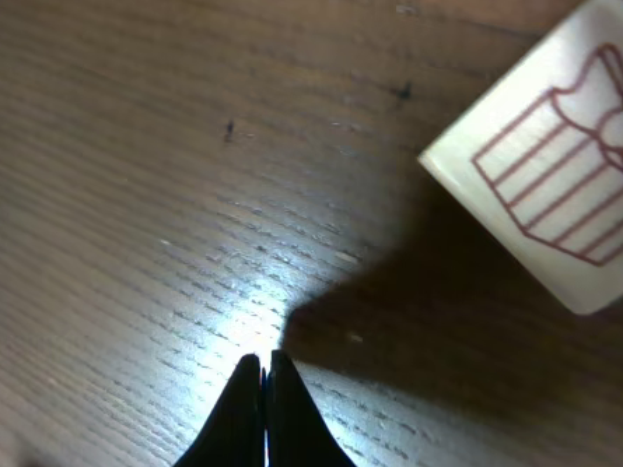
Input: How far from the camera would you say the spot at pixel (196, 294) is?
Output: 10.8cm.
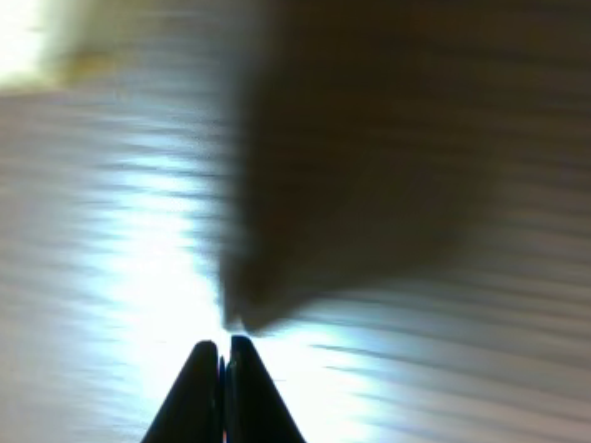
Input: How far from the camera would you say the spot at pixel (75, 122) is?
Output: 9.1cm.
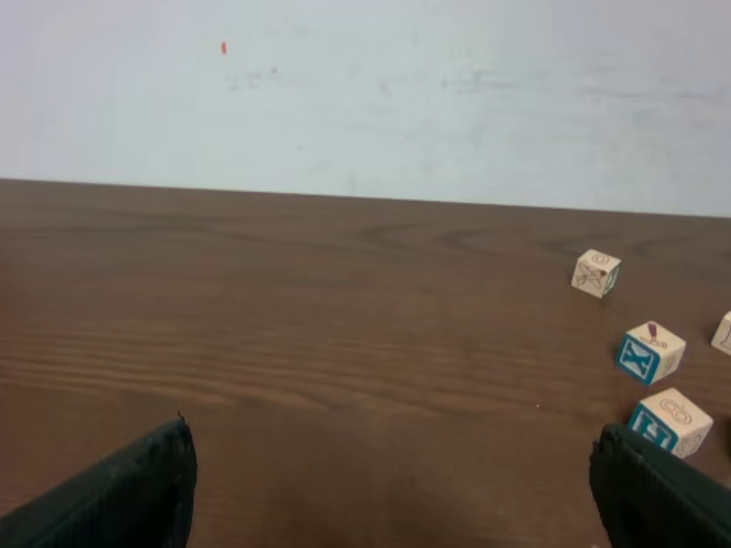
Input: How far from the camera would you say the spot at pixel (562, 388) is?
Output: 33.8cm.
